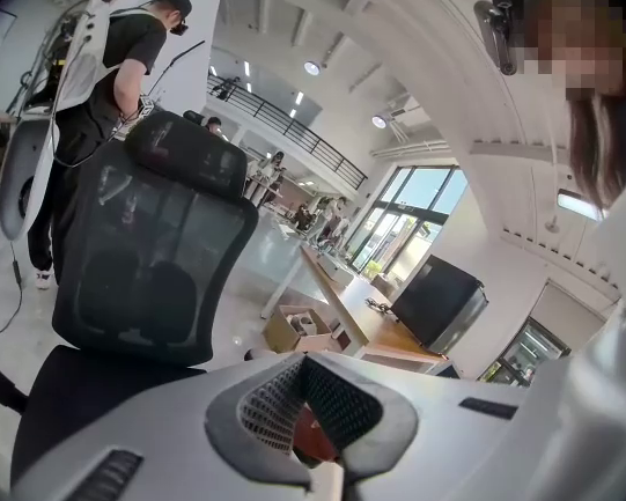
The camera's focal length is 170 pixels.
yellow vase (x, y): No yellow vase visible
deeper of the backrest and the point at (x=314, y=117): The point at (x=314, y=117)
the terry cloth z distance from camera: Not in view
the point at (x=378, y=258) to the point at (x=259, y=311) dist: 456 centimetres
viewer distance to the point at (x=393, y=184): 630 centimetres
